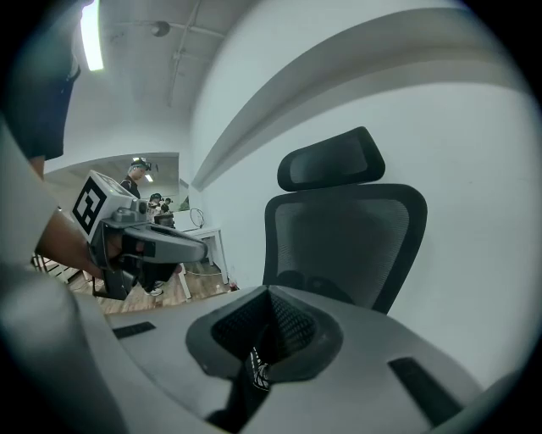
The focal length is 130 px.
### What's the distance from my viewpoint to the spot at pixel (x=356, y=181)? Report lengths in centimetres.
30.2 centimetres

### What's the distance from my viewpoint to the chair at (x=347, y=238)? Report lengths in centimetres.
31.1 centimetres

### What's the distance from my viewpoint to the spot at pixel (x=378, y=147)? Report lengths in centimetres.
27.6 centimetres

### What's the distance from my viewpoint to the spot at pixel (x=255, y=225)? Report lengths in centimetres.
82.0 centimetres

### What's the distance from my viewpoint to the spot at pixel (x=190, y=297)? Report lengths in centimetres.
118.0 centimetres

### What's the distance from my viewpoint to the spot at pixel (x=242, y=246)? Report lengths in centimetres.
100.5 centimetres

